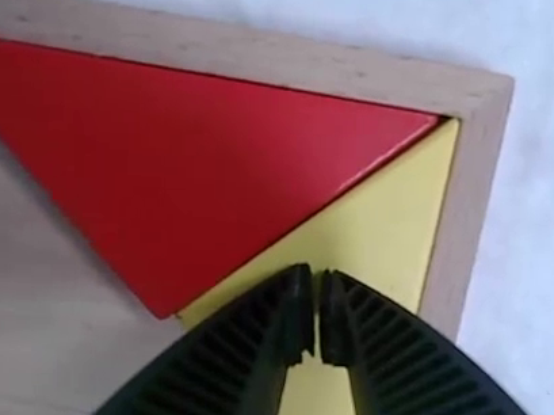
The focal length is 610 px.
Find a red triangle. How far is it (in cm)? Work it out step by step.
Position in the image: (182, 171)
Edges: (138, 295), (177, 70)
Size in pixels = sqrt((177 - 138)**2 + (295 - 70)**2) = 228 px
Real size ~ 4.6 cm
Depth = focal length * real size / size in pixels = 610 * 4.6 / 228 = 12.3 cm
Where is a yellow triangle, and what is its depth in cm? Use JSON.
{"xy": [375, 232], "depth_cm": 12.9}
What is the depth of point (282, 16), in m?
0.121
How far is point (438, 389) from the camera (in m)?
0.094
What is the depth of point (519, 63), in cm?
12.9
